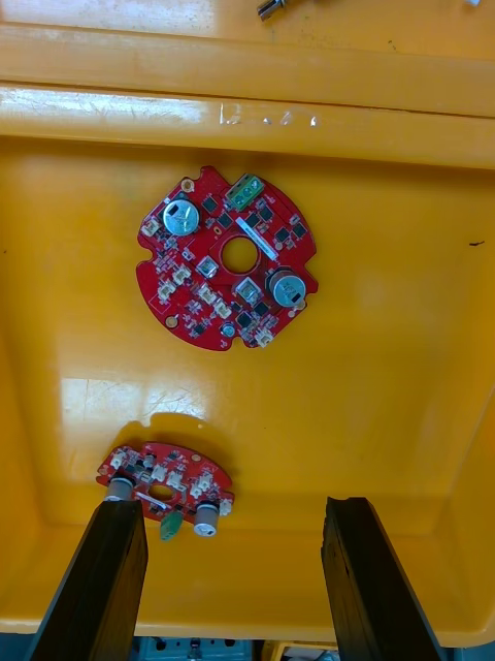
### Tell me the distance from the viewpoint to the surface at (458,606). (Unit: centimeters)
About 27.0 cm.

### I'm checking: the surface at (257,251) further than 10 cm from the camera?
Yes.

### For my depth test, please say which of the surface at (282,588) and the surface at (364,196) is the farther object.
The surface at (282,588).

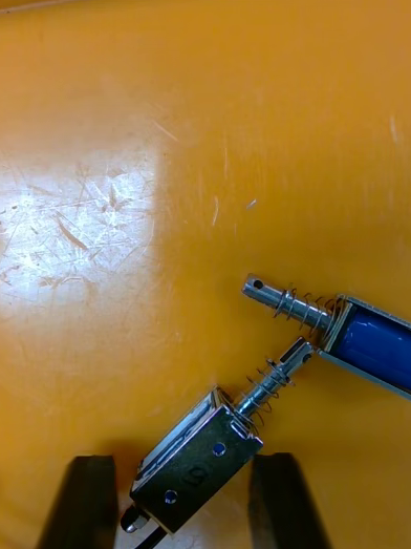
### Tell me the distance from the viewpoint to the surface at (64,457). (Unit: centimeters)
About 10.9 cm.

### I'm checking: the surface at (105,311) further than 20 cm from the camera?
No.

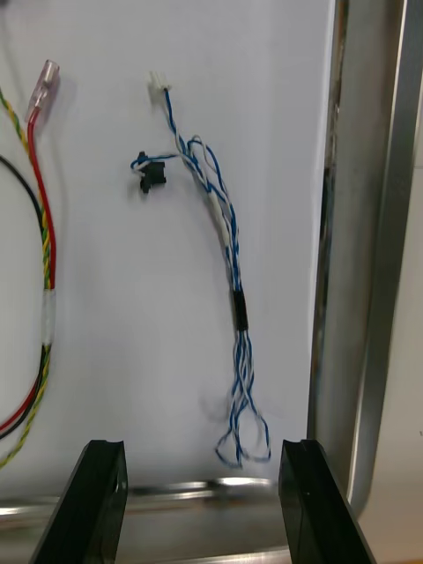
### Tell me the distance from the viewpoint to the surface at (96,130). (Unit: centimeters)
About 13.3 cm.

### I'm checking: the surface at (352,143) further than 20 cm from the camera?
No.

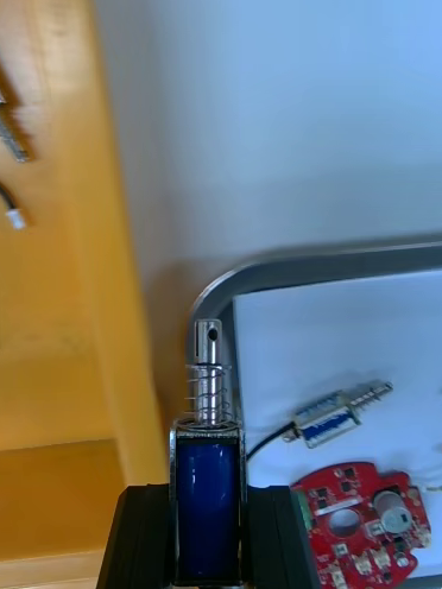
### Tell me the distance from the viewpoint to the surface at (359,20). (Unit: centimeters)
About 19.0 cm.

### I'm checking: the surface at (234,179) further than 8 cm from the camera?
Yes.

